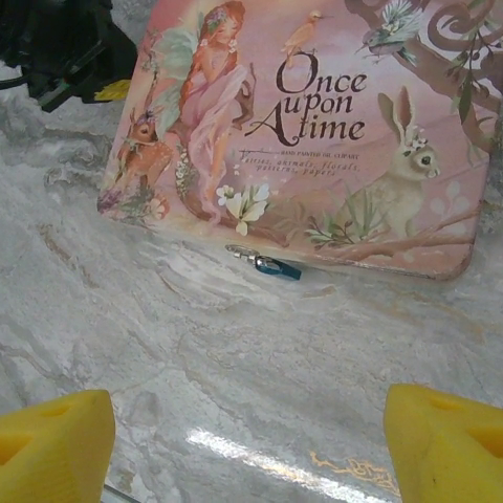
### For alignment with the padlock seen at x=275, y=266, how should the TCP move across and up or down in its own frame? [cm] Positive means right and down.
2.1, 6.2

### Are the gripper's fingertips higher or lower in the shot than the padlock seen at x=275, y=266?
lower

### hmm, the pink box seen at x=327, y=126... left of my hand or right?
right

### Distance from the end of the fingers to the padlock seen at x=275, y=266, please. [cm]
20.1

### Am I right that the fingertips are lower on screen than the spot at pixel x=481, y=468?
no

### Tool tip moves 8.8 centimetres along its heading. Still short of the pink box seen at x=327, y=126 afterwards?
yes

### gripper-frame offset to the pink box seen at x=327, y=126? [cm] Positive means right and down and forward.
4.7, -3.8, 17.0

